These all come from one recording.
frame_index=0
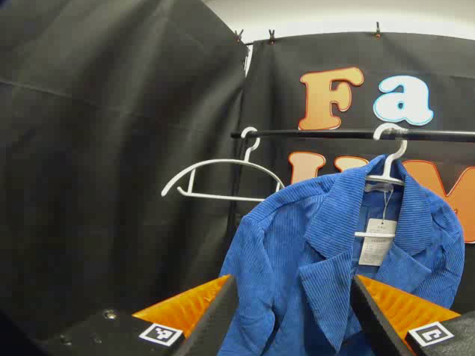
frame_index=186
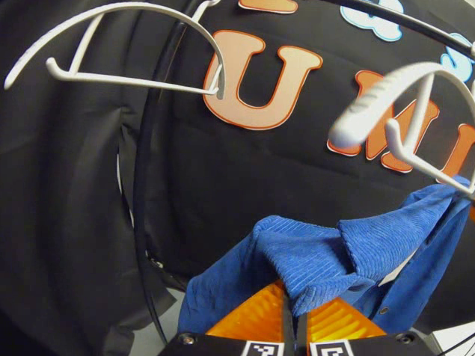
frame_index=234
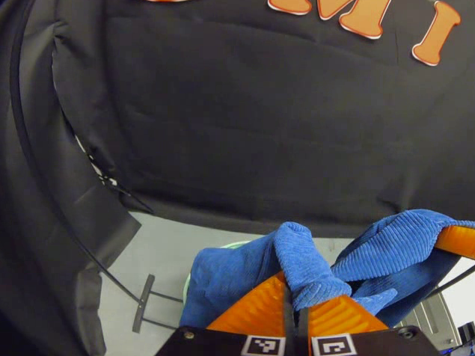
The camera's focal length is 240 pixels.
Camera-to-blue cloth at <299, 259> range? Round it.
About 5 inches from the camera.
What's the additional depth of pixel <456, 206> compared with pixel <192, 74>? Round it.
Estimated 14 inches.
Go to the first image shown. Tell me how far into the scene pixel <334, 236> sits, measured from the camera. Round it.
Depth: 11 inches.
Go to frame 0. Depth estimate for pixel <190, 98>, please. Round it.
About 34 inches from the camera.
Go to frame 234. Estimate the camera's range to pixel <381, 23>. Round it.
17 inches or so.
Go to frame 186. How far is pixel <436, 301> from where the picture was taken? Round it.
Approximately 36 inches.
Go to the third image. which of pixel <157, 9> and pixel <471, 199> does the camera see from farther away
Looks like pixel <471, 199>.
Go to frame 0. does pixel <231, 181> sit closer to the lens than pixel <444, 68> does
no
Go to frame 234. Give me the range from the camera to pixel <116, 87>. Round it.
It's about 24 inches away.
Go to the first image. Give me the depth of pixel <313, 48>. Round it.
36 inches or so.
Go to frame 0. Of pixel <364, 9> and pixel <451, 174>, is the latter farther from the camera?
no
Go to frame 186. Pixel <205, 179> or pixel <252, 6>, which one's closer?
Pixel <252, 6>, by the look of it.
